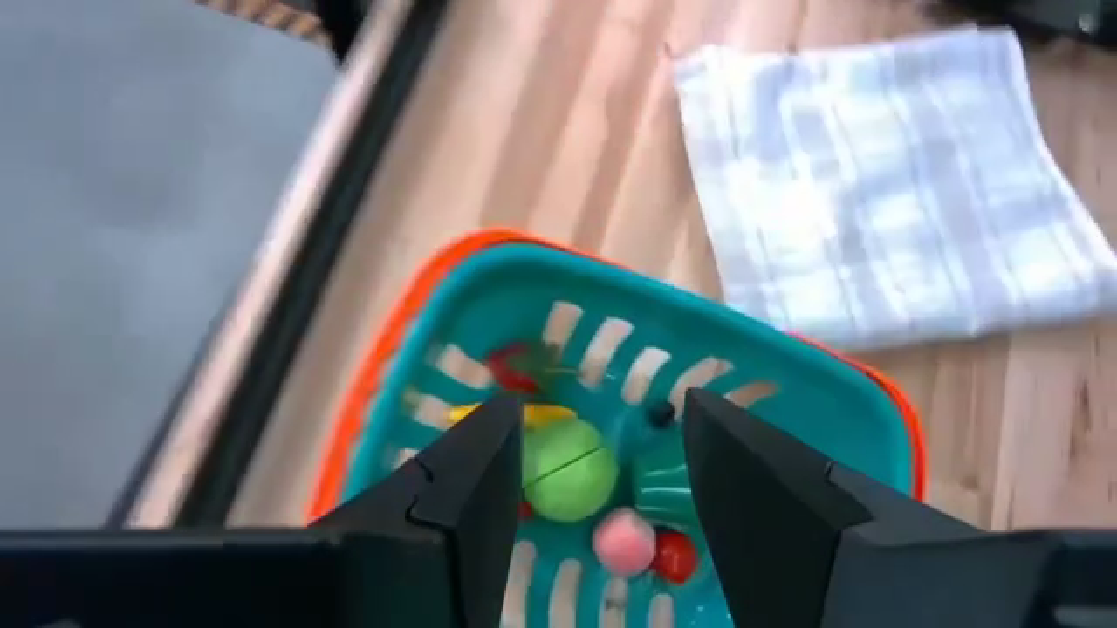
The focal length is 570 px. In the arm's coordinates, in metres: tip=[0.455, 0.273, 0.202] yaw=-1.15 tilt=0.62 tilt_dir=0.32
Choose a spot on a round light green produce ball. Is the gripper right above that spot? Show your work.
Round light green produce ball: pixel (571, 470)
Spot straight below the gripper: (560, 452)
Error right in the image ≈ 0.005 m
Error up in the image ≈ -0.009 m
Image right, in the arm's axes = (cos(yaw), sin(yaw)) = (cos(-1.15), sin(-1.15)) = (0.408, -0.913)
Image up, in the arm's axes = (-sin(yaw), cos(yaw)) = (0.913, 0.408)
Move = error right × image right + error up × image up = 0.005 × (0.408, -0.913) + (-0.009) × (0.913, 0.408) = (-0.006, -0.008) m
Target = tip + move = (0.455, 0.273) + (-0.006, -0.008) = (0.449, 0.265) m
Length of the move = √((-0.006)² + (-0.008)²) = 0.010 m
Lined up (within 0.02 m)? 0.010 < 0.02, so yes
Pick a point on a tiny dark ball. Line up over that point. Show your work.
Tiny dark ball: pixel (660, 410)
Spot straight below the gripper: (560, 452)
Error right in the image ≈ 0.058 m
Error up in the image ≈ 0.024 m
Image right, in the arm's axes = (cos(yaw), sin(yaw)) = (cos(-1.15), sin(-1.15)) = (0.408, -0.913)
Image up, in the arm's axes = (-sin(yaw), cos(yaw)) = (0.913, 0.408)
Move = error right × image right + error up × image up = 0.058 × (0.408, -0.913) + 0.024 × (0.913, 0.408) = (0.046, -0.043) m
Target = tip + move = (0.455, 0.273) + (0.046, -0.043) = (0.501, 0.230) m
Length of the move = √(0.046² + (-0.043)²) = 0.063 m
Lined up before the move (within 0.02 m)? 0.063 ≥ 0.02, so no
